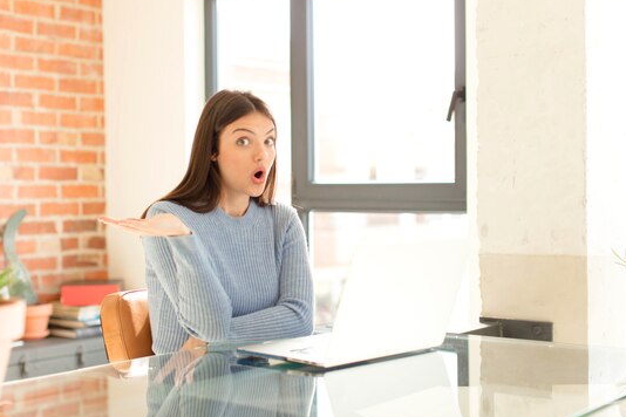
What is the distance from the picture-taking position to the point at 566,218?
7.87ft

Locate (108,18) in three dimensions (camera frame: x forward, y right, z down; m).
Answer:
(4.16, -0.93, -0.87)

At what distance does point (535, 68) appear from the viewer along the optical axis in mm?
2440

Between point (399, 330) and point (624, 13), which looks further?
point (624, 13)

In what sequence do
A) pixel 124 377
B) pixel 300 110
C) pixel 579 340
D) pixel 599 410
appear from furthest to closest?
pixel 300 110 → pixel 579 340 → pixel 124 377 → pixel 599 410

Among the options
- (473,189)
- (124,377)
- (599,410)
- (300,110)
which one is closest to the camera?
(599,410)

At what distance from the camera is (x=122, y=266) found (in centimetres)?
414

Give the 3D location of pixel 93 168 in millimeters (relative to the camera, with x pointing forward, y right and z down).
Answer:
(4150, -1000, -184)

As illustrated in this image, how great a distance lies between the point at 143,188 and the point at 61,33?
770 mm

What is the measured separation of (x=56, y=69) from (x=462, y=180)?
1.91 meters

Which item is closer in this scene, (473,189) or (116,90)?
(473,189)

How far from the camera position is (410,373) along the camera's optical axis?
4.96 ft

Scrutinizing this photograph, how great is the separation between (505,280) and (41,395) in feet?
4.92

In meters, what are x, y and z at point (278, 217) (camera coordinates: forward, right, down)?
(2.63, -0.10, 0.03)

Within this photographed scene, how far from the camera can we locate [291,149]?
369 cm

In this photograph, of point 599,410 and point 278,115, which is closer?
point 599,410

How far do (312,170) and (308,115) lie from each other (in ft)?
0.73

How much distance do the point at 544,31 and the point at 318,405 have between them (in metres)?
1.51

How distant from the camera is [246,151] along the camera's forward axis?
252 centimetres

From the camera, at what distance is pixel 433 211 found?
3.30m

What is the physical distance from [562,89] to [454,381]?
121 centimetres

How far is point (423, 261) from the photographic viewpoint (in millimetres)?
1643

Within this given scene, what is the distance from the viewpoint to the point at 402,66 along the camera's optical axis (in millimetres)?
3493
